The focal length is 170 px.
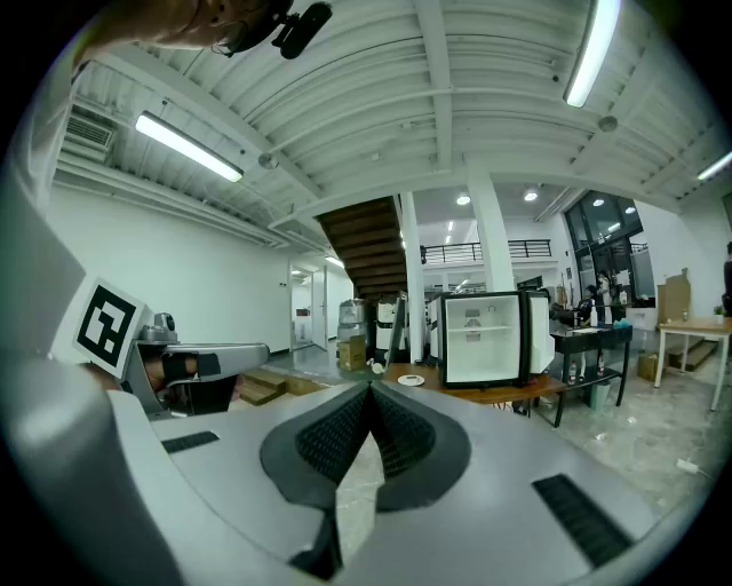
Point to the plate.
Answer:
(412, 380)

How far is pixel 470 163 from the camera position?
209.2cm

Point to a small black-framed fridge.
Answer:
(485,337)

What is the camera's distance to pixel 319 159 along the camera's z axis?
7.341ft
